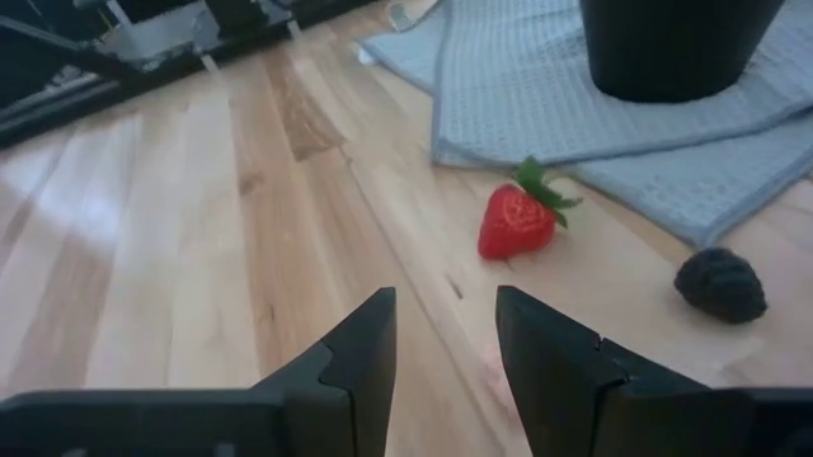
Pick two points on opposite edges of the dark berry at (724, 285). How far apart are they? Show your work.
True span ≈ 2.2 cm
Edge pixels: (710, 314), (738, 257)
Apparent span = sqrt((738 - 710)^2 + (314 - 257)^2) = 64 px
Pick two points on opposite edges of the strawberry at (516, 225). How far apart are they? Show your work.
True span ≈ 4.1 cm
Edge pixels: (488, 259), (548, 187)
Apparent span = sqrt((548 - 488)^2 + (259 - 187)^2) = 94 px
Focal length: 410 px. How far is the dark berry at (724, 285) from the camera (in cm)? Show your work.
Distance from the camera = focal length * true span / apparent span = 410 * 2.2 / 64 = 14.1 cm
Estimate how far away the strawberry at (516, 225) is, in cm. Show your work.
Distance from the camera = focal length * true span / apparent span = 410 * 4.1 / 94 = 17.9 cm
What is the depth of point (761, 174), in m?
0.181
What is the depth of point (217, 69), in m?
0.475
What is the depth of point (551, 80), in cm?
27.6
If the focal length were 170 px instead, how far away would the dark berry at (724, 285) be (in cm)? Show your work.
Distance from the camera = focal length * true span / apparent span = 170 * 2.2 / 64 = 5.8 cm
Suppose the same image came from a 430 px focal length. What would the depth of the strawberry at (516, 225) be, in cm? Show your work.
Distance from the camera = focal length * true span / apparent span = 430 * 4.1 / 94 = 18.8 cm
